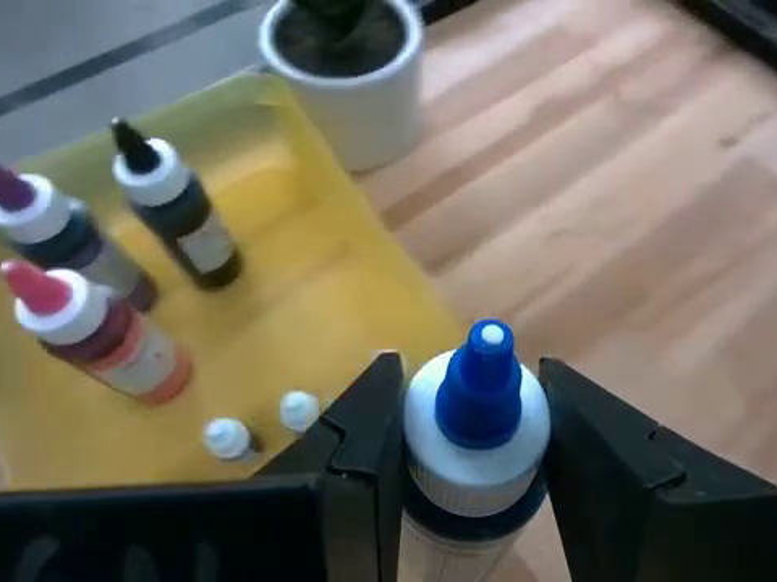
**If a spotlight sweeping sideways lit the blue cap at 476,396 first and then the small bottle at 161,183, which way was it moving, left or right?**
left

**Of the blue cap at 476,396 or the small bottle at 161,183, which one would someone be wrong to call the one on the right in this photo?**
the small bottle

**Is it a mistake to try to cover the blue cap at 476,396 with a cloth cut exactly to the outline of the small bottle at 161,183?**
no

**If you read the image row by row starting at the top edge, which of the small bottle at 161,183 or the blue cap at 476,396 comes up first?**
the small bottle

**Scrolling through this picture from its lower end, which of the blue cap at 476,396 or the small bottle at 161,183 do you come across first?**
the blue cap

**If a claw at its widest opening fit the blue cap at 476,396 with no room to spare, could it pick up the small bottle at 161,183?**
no

